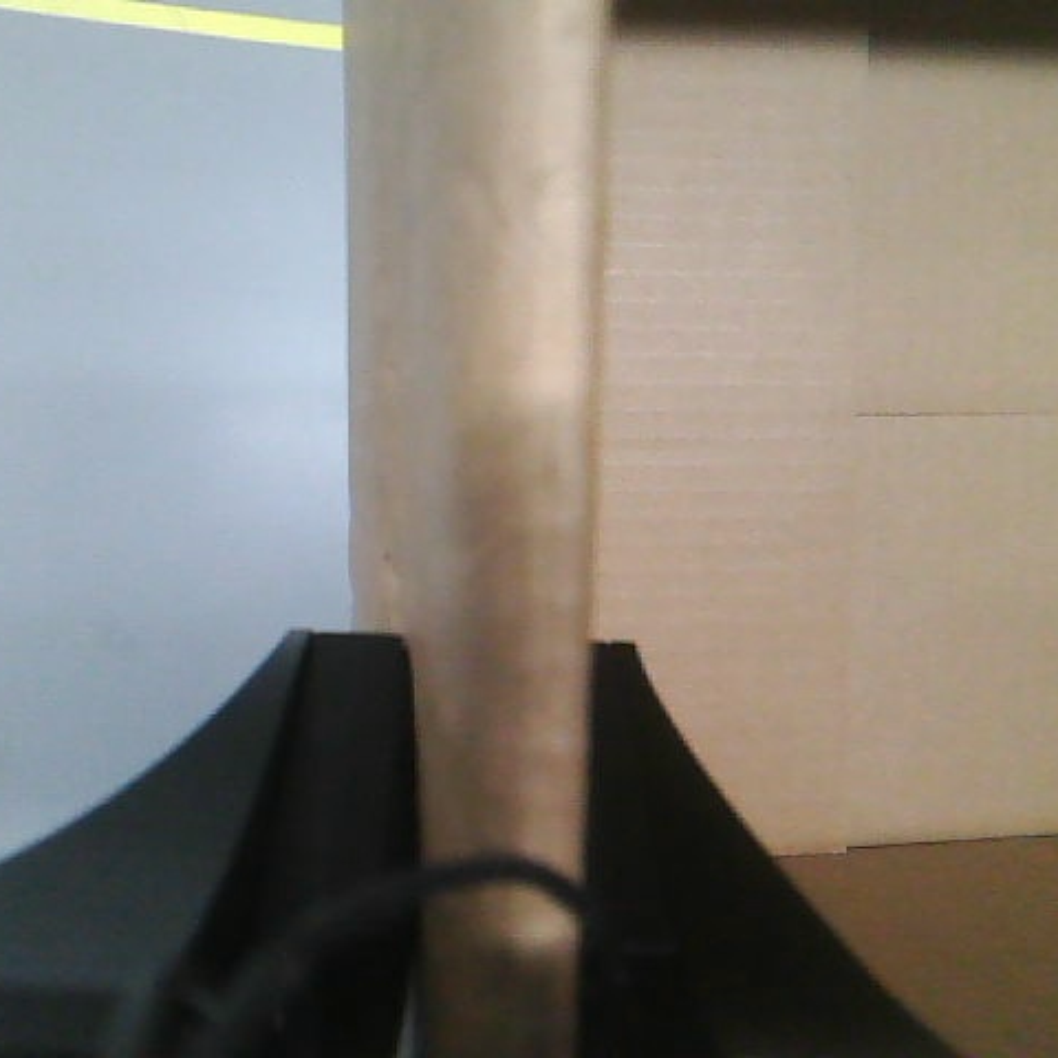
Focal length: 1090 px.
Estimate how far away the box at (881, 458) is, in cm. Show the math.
Real size ~ 23.3 cm
Edges: (881, 54), (881, 843)
Size in pixels = 843 - 54 = 789 px
Depth = focal length * real size / size in pixels = 1090 * 23.3 / 789 = 32.2 cm
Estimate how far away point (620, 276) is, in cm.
30.5
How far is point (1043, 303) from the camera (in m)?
0.333
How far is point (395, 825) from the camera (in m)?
0.090
